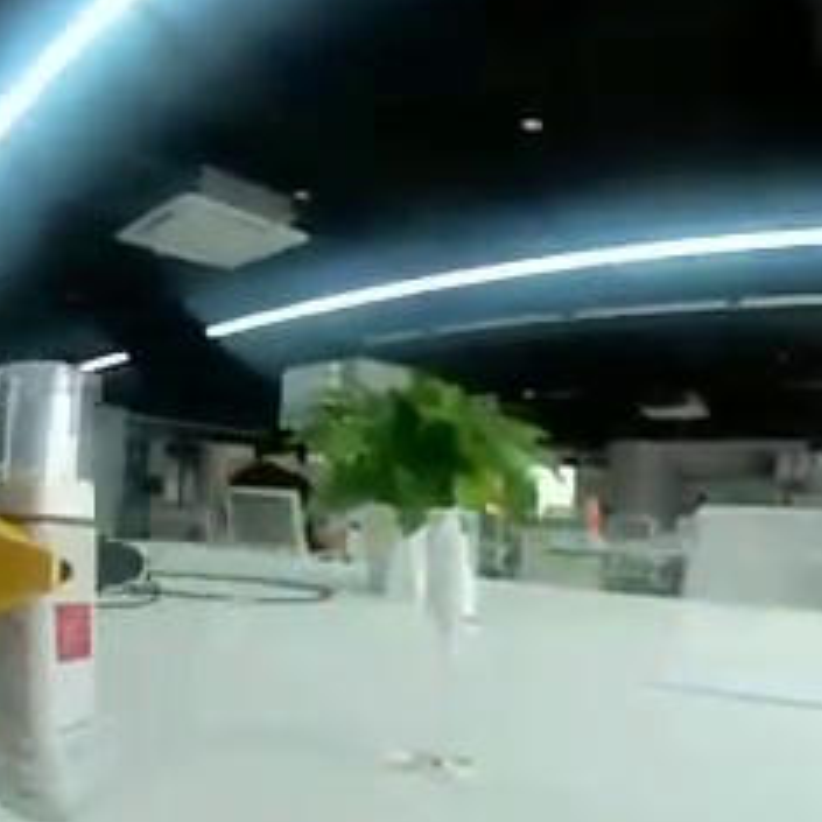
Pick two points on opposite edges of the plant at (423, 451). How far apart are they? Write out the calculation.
Actual size ~ 29.8 cm
Edge pixels: (324, 465), (538, 435)
Apparent size = sqrt((538 - 324)**2 + (465 - 435)**2) = 216 px
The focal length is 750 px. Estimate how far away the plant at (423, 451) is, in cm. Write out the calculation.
Distance = focal length * actual size / apparent size = 750 * 29.8 / 216 = 103.5 cm
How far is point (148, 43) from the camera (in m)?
2.298
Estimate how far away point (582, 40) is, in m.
2.457
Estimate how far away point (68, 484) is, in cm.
17.1
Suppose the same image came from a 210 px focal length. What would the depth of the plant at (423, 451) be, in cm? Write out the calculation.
Distance = focal length * actual size / apparent size = 210 * 29.8 / 216 = 29.0 cm
